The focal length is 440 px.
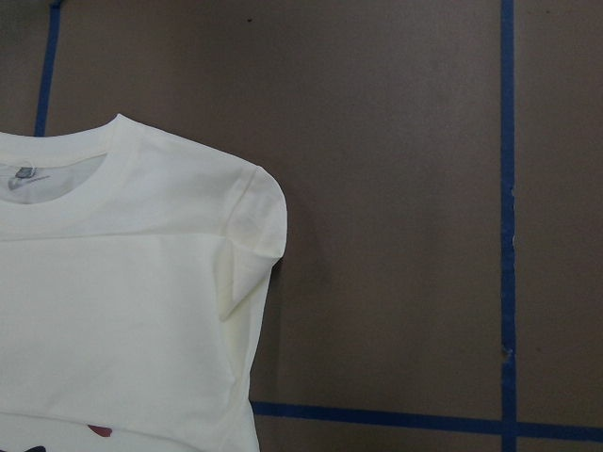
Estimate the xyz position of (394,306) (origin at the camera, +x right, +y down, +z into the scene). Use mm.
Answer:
(70, 63, 334)

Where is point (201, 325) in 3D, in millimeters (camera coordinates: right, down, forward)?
(-81, 81, 349)

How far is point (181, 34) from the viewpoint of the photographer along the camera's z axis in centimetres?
38.8

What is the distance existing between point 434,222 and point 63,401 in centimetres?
32.8

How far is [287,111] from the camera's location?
1.202 feet

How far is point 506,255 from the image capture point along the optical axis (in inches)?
12.97

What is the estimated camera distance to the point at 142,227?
14.45 inches

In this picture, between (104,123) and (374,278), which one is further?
(104,123)

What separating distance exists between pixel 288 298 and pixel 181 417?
12.4cm

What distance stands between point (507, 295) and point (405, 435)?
128 millimetres

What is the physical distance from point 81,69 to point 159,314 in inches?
9.23

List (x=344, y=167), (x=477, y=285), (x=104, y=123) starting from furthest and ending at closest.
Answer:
(x=104, y=123) → (x=344, y=167) → (x=477, y=285)

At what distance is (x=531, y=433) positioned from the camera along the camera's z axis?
1.019 ft

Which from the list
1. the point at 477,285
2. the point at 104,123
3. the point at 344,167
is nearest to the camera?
the point at 477,285

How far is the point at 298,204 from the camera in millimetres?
355

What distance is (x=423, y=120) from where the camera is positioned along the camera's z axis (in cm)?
35.2

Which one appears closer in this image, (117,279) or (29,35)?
(117,279)

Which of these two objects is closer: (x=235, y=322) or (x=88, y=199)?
(x=235, y=322)

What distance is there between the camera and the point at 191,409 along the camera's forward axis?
338 millimetres

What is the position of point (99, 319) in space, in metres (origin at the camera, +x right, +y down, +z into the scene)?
(-0.168, 0.078, 0.359)

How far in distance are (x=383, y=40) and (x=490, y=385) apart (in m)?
0.285

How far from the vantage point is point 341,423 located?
326mm

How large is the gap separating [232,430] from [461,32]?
0.367 m
